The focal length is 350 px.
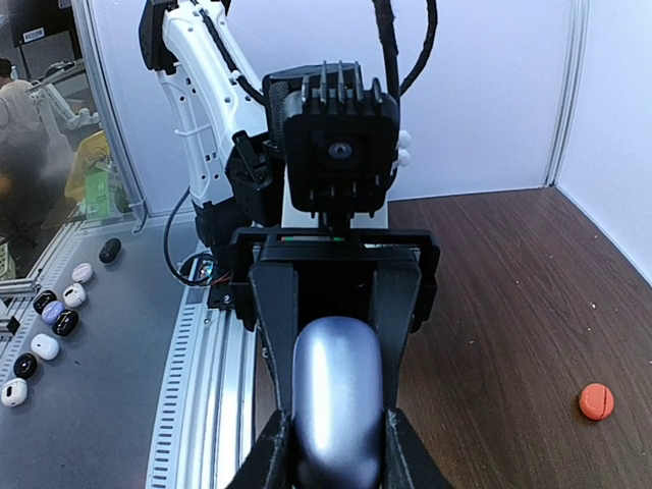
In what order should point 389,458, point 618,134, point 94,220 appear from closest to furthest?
1. point 389,458
2. point 618,134
3. point 94,220

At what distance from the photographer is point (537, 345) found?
0.40 meters

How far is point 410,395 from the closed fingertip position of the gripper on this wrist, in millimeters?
323

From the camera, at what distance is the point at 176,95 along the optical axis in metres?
0.37

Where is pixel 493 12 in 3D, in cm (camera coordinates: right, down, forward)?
(32.4, -45.7, 53.0)

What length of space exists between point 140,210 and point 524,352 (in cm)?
78.5

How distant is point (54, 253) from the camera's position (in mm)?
647

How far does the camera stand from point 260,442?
0.07m

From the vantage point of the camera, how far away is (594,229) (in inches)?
23.19

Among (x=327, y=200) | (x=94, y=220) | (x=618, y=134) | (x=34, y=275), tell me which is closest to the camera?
(x=327, y=200)

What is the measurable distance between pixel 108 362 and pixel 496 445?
0.53 meters

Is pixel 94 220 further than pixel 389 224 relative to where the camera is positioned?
Yes

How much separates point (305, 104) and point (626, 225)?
761mm

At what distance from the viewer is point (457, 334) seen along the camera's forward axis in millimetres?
437

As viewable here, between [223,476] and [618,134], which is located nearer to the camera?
[223,476]

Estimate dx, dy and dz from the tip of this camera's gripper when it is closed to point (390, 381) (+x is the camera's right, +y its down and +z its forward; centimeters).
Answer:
(2.0, -0.3, 2.7)

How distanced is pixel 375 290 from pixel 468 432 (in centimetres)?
30.2

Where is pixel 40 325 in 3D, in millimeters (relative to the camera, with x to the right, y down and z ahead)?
(-541, 154, 471)

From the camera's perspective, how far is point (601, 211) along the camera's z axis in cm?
60.8

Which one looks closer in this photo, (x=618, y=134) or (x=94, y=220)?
(x=618, y=134)

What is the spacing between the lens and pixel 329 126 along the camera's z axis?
0.10 metres

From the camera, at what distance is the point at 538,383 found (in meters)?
0.36

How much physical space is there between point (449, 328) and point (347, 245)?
1.136ft

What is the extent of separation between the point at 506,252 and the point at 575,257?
0.14 metres

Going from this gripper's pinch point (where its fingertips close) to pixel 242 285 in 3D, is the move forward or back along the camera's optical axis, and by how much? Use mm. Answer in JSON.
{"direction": "forward", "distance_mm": 75}

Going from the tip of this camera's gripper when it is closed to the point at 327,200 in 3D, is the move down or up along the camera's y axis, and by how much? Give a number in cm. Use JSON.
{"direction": "up", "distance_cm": 7.0}

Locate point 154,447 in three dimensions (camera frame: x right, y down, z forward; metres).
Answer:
(-0.210, 0.244, 0.323)
